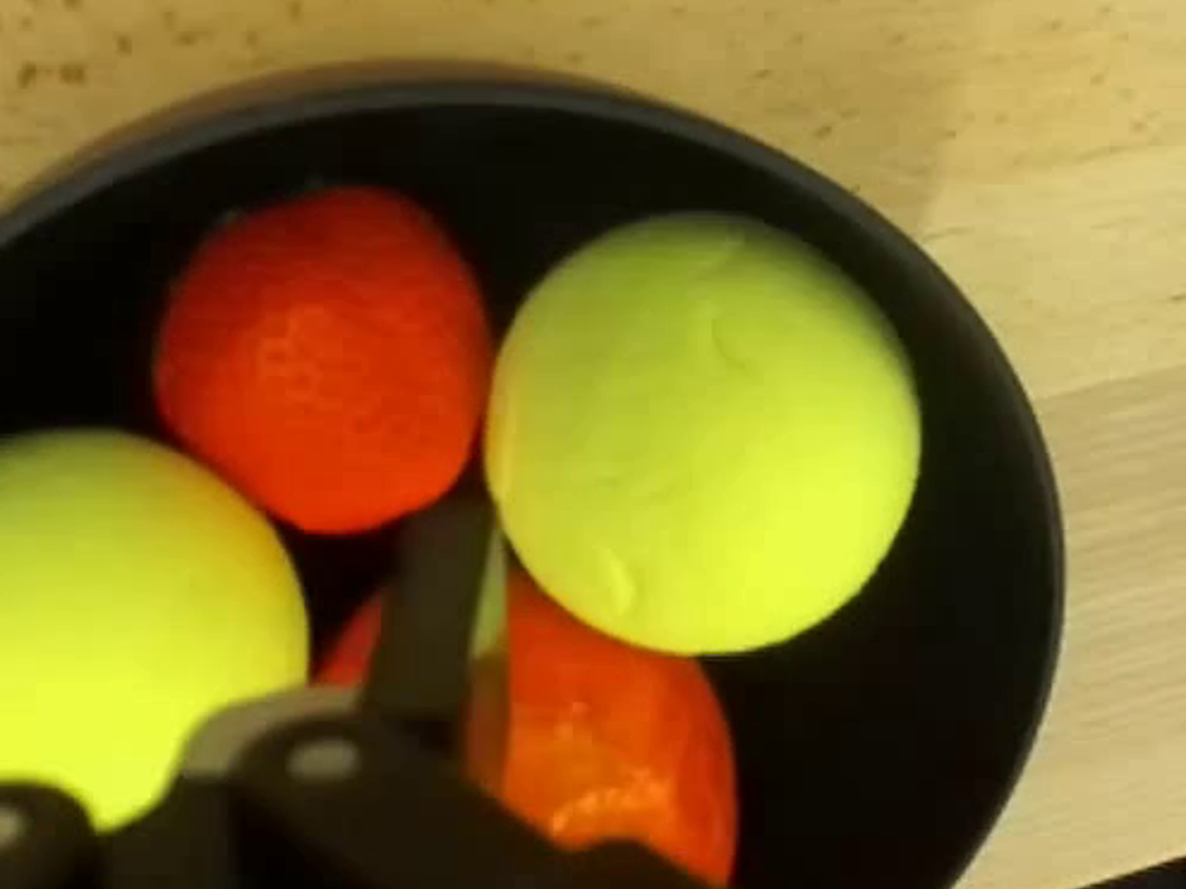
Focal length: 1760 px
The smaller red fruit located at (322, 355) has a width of 4 cm.
